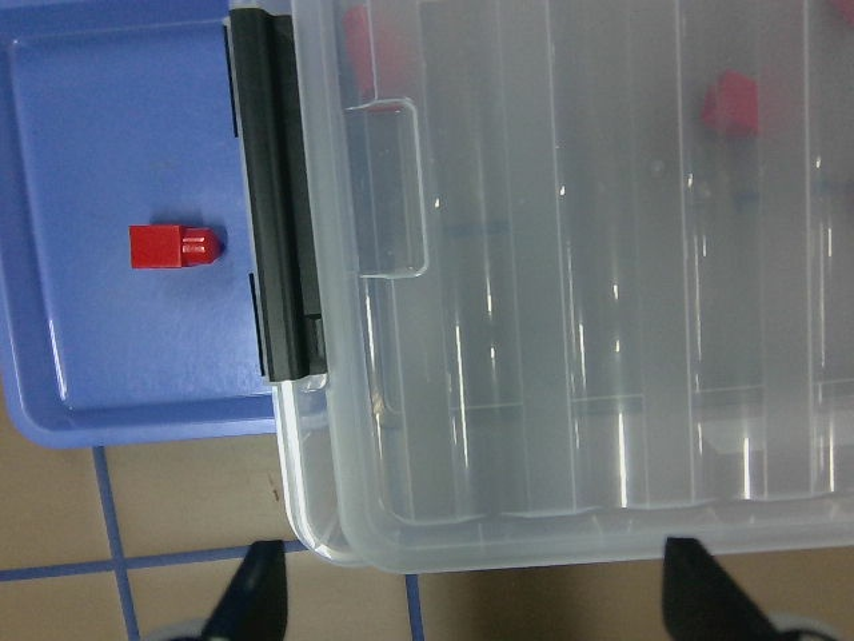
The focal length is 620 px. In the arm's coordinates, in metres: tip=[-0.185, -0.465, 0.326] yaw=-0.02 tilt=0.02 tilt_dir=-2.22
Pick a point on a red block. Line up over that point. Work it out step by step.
Red block: pixel (158, 246)
Spot straight below the gripper: (450, 346)
Error right in the picture ≈ -0.214 m
Error up in the picture ≈ 0.080 m
Picture right, in the arm's axes = (cos(yaw), sin(yaw)) = (cos(-0.02), sin(-0.02)) = (1.000, -0.020)
Picture up, in the arm's axes = (-sin(yaw), cos(yaw)) = (0.020, 1.000)
Move = error right × picture right + error up × picture up = -0.214 × (1.000, -0.020) + 0.080 × (0.020, 1.000) = (-0.212, 0.084) m
Target = tip + move = (-0.185, -0.465) + (-0.212, 0.084) = (-0.397, -0.381) m
Length of the move = √((-0.212)² + 0.084²) = 0.228 m
Already lined up (within 0.02 m)? 0.228 ≥ 0.02, so no
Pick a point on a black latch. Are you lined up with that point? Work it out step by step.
Black latch: pixel (262, 54)
Spot straight below the gripper: (450, 346)
Error right in the picture ≈ -0.094 m
Error up in the picture ≈ 0.170 m
Picture right, in the arm's axes = (cos(yaw), sin(yaw)) = (cos(-0.02), sin(-0.02)) = (1.000, -0.020)
Picture up, in the arm's axes = (-sin(yaw), cos(yaw)) = (0.020, 1.000)
Move = error right × picture right + error up × picture up = -0.094 × (1.000, -0.020) + 0.170 × (0.020, 1.000) = (-0.091, 0.172) m
Target = tip + move = (-0.185, -0.465) + (-0.091, 0.172) = (-0.276, -0.293) m
Length of the move = √((-0.091)² + 0.172²) = 0.195 m
Lined up (within 0.02 m)? 0.195 ≥ 0.02, so no
